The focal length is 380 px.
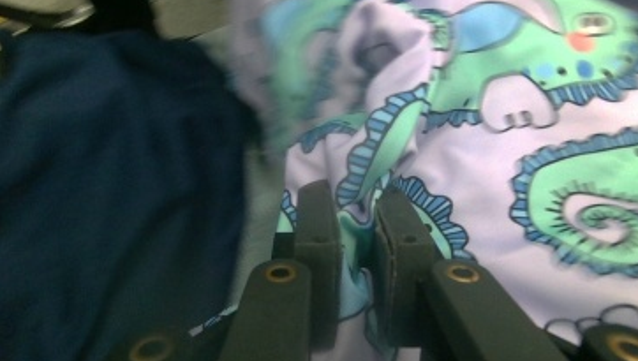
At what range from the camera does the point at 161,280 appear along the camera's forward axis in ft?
0.593

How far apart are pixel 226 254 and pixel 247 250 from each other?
11 mm

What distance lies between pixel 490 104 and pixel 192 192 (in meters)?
0.155

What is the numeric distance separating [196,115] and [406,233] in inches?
7.48

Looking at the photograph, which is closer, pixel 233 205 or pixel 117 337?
pixel 117 337

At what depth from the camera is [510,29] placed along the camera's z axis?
13.4 centimetres

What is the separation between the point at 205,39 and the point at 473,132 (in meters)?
0.230

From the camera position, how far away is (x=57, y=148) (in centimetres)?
20.3

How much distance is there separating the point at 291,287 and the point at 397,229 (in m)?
0.025

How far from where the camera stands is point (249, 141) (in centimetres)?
23.6

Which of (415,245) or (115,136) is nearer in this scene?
(415,245)

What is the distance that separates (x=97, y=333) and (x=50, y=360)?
0.065 feet

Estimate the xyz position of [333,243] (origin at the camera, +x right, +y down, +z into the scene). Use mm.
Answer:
(3, 12, 73)

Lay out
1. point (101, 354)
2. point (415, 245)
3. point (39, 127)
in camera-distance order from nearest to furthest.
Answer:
point (415, 245), point (101, 354), point (39, 127)

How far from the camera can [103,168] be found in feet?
0.670

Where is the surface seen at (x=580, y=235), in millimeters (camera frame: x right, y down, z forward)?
(65, 14, 96)

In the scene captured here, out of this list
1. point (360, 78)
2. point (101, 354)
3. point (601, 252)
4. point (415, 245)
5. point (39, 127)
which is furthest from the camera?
point (39, 127)

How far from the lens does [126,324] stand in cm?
17.0

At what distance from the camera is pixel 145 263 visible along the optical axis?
0.184 m

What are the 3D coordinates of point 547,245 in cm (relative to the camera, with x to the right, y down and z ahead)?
(5.7, 1.6, 9.6)

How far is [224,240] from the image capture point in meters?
0.203

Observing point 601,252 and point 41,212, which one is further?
point 41,212

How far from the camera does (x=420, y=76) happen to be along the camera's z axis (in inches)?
4.19
